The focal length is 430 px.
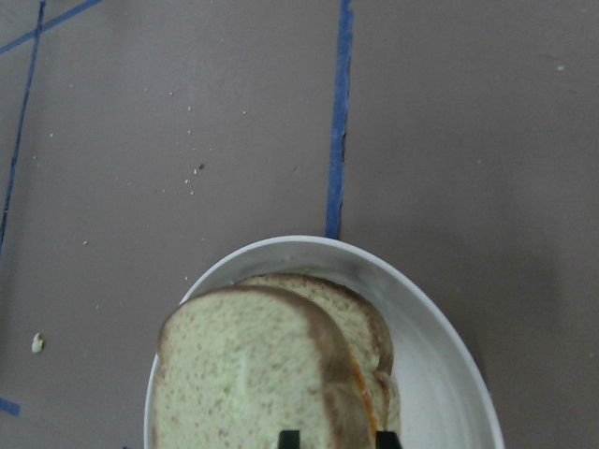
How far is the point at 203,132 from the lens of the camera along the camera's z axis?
0.318 m

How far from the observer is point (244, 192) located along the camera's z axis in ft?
0.942

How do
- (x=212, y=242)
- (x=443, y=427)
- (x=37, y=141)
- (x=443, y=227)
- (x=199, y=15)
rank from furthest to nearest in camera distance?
1. (x=37, y=141)
2. (x=199, y=15)
3. (x=212, y=242)
4. (x=443, y=227)
5. (x=443, y=427)

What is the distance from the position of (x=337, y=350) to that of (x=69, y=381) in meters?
0.289

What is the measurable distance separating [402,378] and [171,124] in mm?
251

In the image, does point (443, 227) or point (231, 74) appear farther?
point (231, 74)

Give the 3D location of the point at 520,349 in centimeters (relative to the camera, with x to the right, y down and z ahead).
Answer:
(9.5, 5.5, 18.7)

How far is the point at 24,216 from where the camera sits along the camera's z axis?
440mm

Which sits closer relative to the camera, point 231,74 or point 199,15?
point 231,74

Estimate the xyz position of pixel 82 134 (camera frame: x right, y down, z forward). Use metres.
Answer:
(-0.205, -0.084, 0.406)

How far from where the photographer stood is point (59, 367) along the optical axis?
36.6 cm

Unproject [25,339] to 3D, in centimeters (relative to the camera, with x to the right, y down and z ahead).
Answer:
(-25.6, 10.8, 40.2)

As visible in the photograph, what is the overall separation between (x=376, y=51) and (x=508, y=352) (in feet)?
0.570

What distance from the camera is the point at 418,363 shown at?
0.662ft

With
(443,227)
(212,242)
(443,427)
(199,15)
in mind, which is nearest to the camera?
(443,427)

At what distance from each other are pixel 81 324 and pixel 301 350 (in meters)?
0.268

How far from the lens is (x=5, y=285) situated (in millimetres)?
439

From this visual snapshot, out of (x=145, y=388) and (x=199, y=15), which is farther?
(x=199, y=15)

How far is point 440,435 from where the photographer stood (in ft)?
0.634

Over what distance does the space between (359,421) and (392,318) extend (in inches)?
2.30

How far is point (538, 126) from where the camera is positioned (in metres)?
0.198

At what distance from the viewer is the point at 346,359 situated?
17.0cm

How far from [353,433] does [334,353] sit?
29mm
